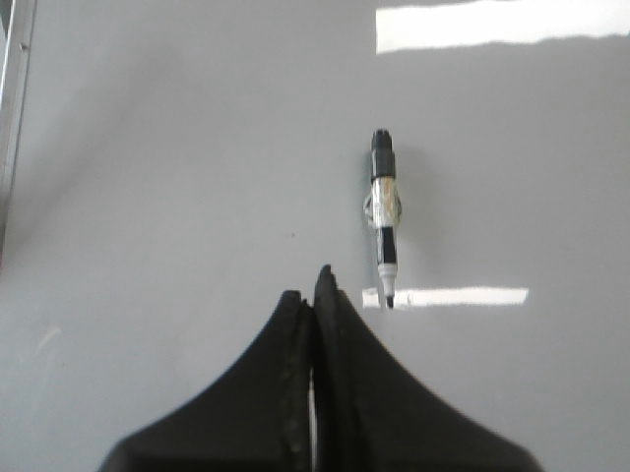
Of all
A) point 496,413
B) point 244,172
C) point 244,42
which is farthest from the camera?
point 244,42

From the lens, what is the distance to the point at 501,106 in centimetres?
41.3

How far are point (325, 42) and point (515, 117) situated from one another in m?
0.178

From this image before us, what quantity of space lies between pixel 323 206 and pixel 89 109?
0.226 metres

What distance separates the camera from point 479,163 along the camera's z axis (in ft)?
1.316

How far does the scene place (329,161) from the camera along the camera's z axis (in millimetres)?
408

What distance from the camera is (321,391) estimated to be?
0.326ft

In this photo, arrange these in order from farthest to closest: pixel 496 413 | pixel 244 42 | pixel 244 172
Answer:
pixel 244 42
pixel 244 172
pixel 496 413

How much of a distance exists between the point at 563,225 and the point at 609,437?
15.4 cm

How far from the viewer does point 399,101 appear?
16.49 inches

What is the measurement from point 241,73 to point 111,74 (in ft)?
0.387

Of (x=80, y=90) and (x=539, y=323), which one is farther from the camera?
(x=80, y=90)

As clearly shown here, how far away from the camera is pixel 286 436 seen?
61 millimetres

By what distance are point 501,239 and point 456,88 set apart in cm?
13.6

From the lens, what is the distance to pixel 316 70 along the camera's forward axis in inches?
16.93

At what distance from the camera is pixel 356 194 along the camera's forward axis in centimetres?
39.9

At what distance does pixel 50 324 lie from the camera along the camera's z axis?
0.380 m

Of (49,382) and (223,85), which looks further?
(223,85)

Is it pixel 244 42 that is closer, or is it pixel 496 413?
pixel 496 413

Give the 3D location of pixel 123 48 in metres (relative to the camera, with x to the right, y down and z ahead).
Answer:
(-0.176, -0.151, 0.444)

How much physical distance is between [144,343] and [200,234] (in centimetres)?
9.4

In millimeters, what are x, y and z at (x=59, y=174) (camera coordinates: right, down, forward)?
(-218, -34, 415)

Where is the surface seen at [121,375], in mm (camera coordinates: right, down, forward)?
(-147, 122, 368)
